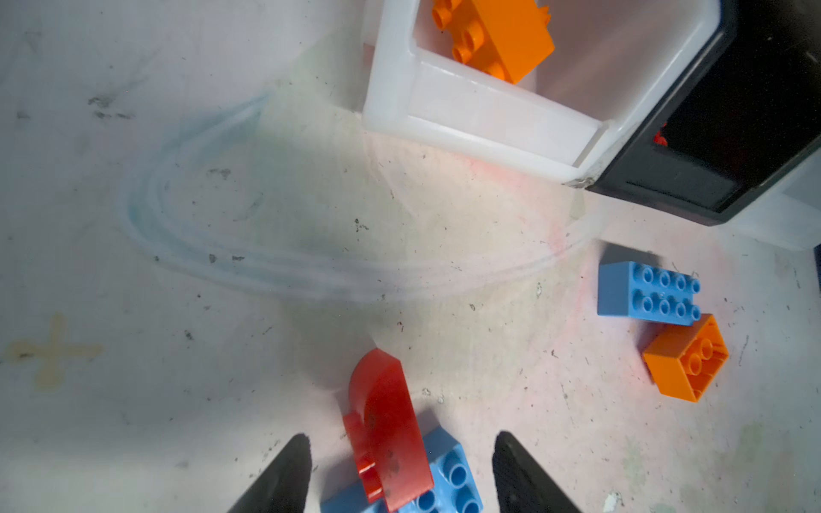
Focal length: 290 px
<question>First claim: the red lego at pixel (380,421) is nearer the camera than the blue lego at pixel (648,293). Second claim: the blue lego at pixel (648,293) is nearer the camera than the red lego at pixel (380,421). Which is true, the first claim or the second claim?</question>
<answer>The first claim</answer>
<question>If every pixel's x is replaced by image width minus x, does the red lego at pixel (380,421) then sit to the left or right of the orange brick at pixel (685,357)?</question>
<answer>Right</answer>
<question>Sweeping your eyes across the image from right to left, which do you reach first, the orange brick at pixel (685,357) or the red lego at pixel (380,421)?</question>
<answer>The orange brick</answer>
